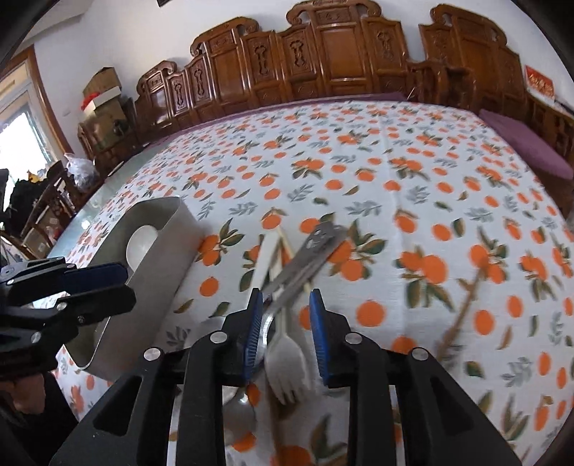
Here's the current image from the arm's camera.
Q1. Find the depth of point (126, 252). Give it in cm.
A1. 23.3 cm.

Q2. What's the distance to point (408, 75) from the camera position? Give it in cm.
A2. 75.4 cm.

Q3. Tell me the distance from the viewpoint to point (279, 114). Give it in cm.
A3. 54.1 cm.

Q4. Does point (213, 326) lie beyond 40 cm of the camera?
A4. No.

